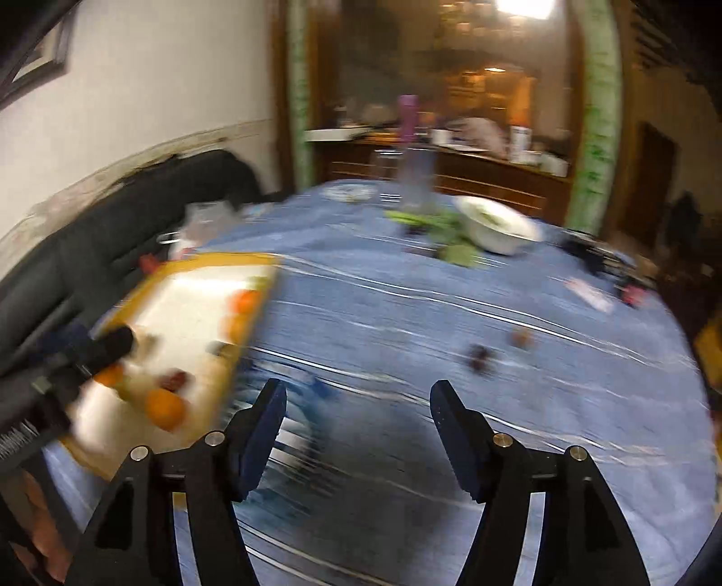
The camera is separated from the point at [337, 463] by 175 mm.
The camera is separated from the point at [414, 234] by 453 mm.
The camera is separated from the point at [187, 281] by 337 mm.
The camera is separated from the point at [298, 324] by 286 mm.
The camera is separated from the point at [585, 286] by 346 mm.
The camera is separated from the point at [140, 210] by 758 mm.
